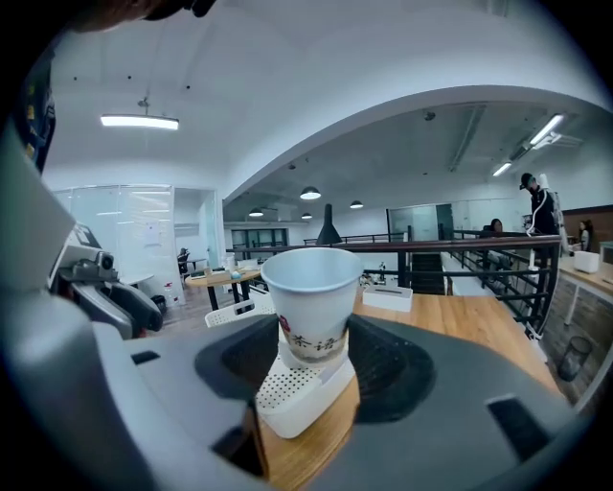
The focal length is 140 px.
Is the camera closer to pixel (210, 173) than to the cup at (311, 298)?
no
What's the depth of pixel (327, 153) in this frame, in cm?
About 349.8 cm from the camera.
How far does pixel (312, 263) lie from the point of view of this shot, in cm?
I'd estimate 11.7 cm.
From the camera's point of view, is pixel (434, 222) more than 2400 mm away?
yes
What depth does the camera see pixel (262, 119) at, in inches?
73.9 in.
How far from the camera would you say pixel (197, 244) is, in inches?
Maybe 142.0 in.
